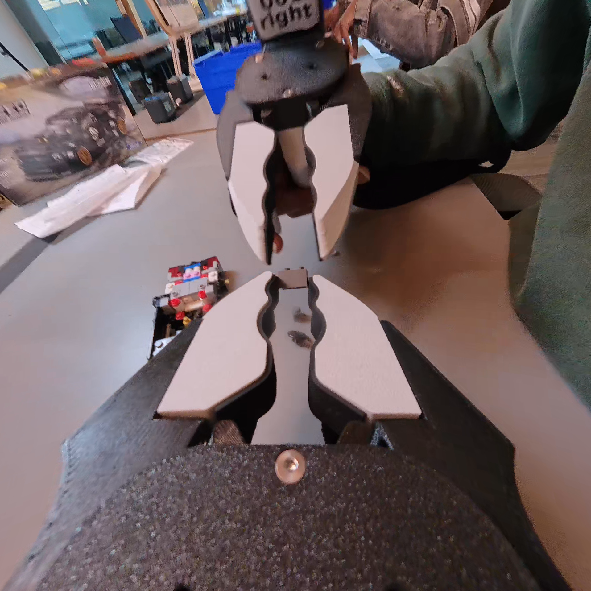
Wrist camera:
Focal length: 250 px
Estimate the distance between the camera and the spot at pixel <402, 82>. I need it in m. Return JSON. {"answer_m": 0.252}
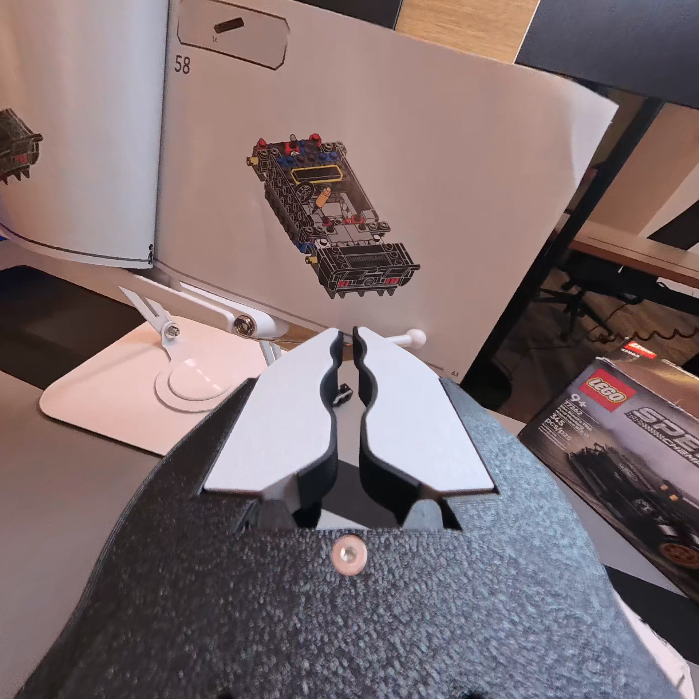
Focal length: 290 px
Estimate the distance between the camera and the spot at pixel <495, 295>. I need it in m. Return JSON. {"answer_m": 0.127}
